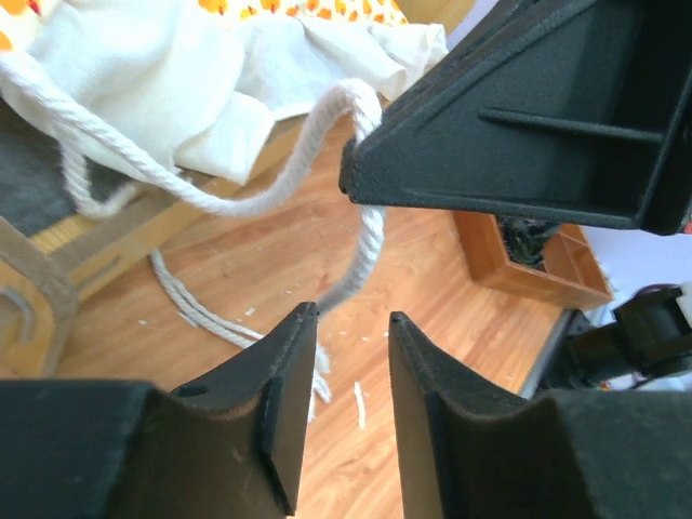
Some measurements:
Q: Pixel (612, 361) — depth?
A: About 48.8 cm.
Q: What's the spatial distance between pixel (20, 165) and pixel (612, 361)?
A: About 56.4 cm.
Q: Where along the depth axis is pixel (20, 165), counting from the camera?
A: About 16.9 cm.
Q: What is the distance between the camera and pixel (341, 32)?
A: About 31.7 cm.
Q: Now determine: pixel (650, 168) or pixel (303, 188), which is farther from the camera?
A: Pixel (303, 188).
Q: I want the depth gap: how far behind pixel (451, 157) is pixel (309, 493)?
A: About 16.1 cm.
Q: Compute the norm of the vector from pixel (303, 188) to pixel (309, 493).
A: About 24.7 cm.
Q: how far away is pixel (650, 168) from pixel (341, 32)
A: About 27.2 cm.
